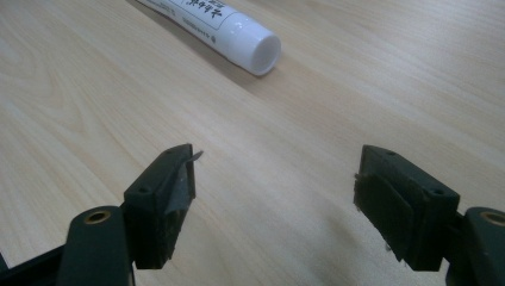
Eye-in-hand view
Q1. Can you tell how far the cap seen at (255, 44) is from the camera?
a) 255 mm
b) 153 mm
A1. b) 153 mm

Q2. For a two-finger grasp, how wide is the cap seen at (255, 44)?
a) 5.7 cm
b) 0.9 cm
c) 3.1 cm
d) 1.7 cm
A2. c) 3.1 cm

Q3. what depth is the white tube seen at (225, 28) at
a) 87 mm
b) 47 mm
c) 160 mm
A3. c) 160 mm

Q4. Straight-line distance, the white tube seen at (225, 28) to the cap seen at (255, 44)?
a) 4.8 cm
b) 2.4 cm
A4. b) 2.4 cm

